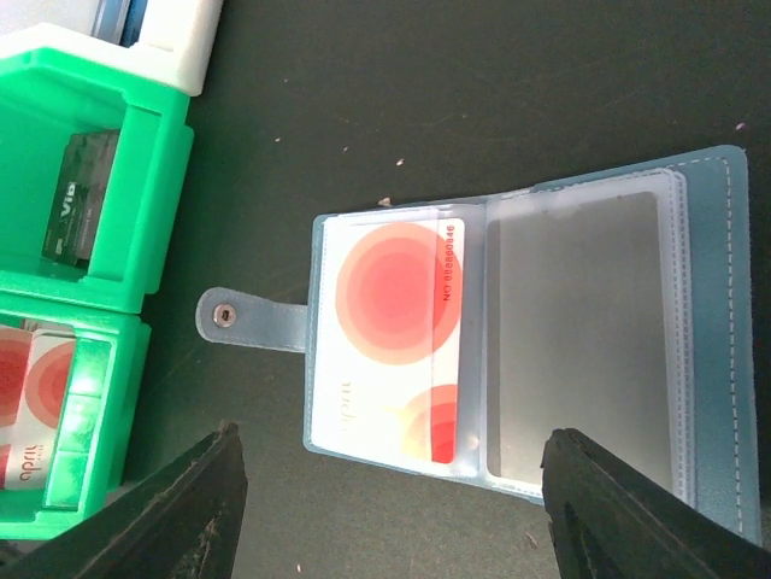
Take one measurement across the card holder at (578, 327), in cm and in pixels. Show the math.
True size ≈ 15.8 cm
Edges: (305, 361), (751, 344)
Apparent size = √((751 − 305)² + (361 − 344)²) = 446 px
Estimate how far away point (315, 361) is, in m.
0.21
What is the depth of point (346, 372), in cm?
18.7
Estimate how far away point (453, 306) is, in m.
0.17
